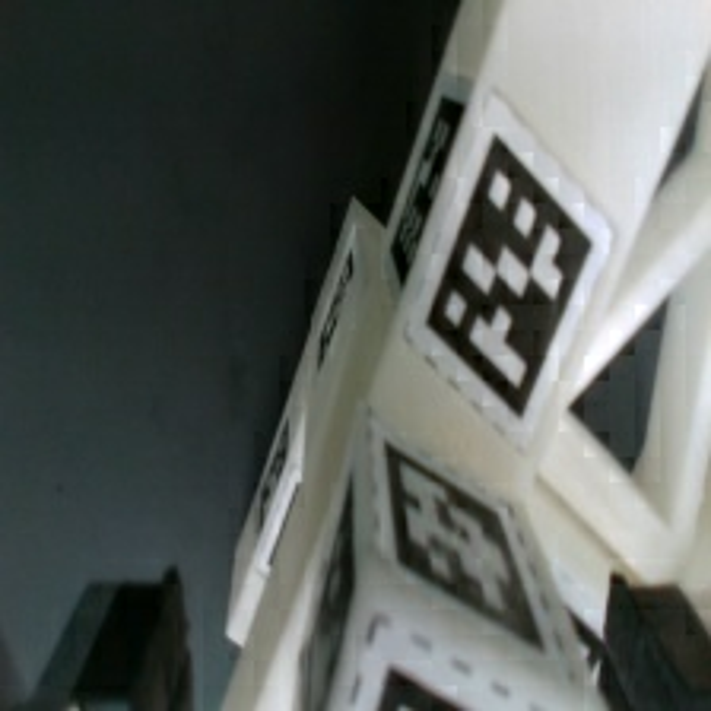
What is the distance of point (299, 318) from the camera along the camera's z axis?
0.18 meters

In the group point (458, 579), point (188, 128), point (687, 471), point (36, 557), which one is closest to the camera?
point (458, 579)

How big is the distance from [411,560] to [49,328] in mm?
169

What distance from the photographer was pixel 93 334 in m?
0.18

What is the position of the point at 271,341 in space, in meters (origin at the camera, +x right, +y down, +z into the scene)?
(-0.033, -0.002, 0.186)

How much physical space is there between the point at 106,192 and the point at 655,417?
0.17 meters

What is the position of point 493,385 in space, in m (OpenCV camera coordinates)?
(0.022, 0.003, 0.083)

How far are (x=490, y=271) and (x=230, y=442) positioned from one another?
135 mm

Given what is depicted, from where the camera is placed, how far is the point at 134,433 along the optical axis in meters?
0.19

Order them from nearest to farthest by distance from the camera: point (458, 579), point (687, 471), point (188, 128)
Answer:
point (458, 579) < point (687, 471) < point (188, 128)

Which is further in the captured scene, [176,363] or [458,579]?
[176,363]

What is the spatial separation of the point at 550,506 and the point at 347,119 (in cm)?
10.7

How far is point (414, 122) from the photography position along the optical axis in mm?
174

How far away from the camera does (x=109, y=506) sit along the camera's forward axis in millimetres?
194

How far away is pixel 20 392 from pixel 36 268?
0.03 m

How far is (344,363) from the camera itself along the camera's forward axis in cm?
10.5

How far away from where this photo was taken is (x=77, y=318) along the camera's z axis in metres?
0.18

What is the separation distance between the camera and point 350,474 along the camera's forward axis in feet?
0.22

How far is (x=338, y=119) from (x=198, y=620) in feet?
0.41

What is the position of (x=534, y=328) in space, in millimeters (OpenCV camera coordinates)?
(28, -2, 82)

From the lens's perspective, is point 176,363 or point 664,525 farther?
point 176,363

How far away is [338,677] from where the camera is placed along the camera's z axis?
0.186 ft
